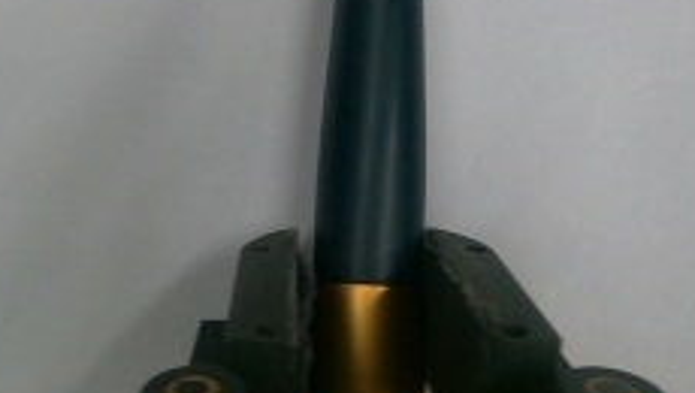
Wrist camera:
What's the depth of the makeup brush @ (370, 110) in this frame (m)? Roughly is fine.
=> Around 0.09 meters.
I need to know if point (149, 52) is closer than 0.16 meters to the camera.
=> Yes.
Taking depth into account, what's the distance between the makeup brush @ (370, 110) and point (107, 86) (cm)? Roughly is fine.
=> Around 5 centimeters.
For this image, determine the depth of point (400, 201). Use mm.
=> Around 89 millimeters.
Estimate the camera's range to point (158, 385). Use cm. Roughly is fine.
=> Around 7 centimeters.
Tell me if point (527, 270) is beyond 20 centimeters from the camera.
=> No.
